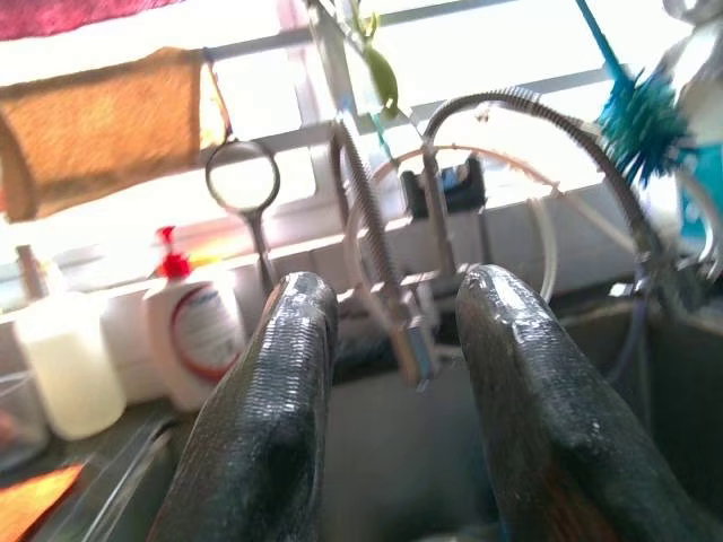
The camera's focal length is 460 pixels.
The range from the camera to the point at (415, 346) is 26.8 centimeters.
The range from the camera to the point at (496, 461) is 7.6 centimeters.
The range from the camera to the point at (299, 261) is 51.2 centimeters.
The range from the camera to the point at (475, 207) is 51.1 centimeters.
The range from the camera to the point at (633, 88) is 34.9 centimeters.
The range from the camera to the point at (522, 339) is 7.0 centimeters.
